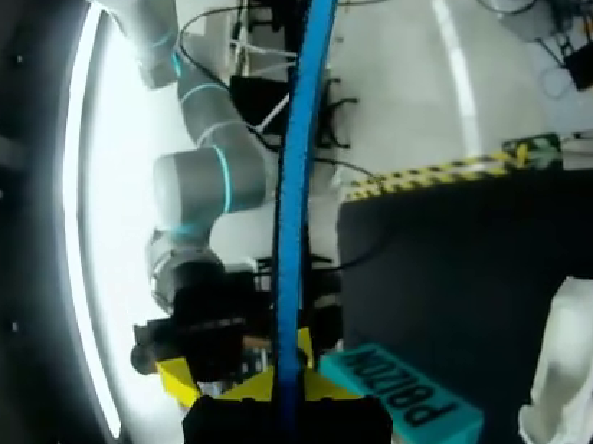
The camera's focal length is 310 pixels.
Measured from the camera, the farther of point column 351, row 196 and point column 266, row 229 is point column 266, row 229.
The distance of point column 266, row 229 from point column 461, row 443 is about 2.8 m.
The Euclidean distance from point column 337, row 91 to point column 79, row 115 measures 2.6 m.
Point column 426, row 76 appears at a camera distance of 1.5 m.
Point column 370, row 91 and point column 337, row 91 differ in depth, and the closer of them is point column 370, row 91.
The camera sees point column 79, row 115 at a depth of 2.5 m.
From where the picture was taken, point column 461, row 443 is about 0.4 m away.
